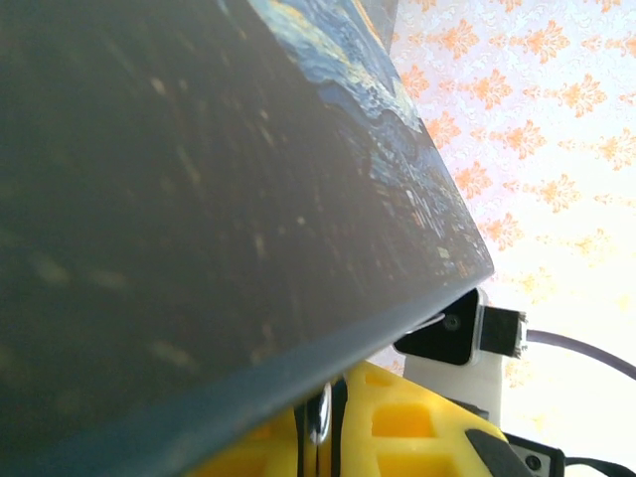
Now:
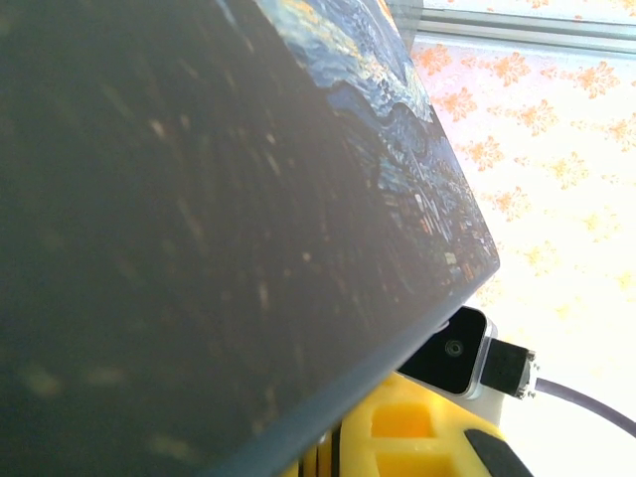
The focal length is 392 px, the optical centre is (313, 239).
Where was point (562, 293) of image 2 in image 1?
[583, 227]
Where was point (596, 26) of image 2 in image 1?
out of view
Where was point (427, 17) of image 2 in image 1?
out of view
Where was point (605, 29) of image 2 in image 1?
out of view
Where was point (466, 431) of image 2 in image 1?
on the gripper
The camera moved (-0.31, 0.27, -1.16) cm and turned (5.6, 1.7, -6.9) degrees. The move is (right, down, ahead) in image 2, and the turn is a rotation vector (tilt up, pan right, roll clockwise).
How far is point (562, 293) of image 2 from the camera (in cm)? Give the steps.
Match in image 1: (583, 227)
Lens distortion: small
Without the rotation = (583, 227) rotated by (-5.6, -1.7, 6.9) degrees = (565, 297)
Parallax in y = 297 - 293 = 4 px, too small to triangulate
Depth ≈ 58.9 cm
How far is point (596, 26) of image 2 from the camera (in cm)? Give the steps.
Match in image 1: out of view, so can't triangulate
Depth ≈ 57.2 cm
